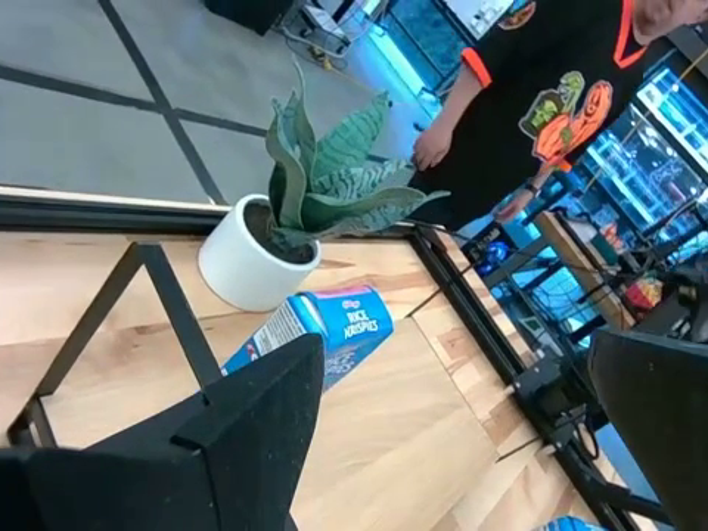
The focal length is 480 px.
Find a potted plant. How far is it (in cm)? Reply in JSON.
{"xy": [329, 199], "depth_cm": 38.3}
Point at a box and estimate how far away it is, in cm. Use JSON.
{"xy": [342, 314], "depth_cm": 28.8}
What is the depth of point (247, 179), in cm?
223.7
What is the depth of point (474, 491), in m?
0.551
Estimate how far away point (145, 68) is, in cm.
220.5
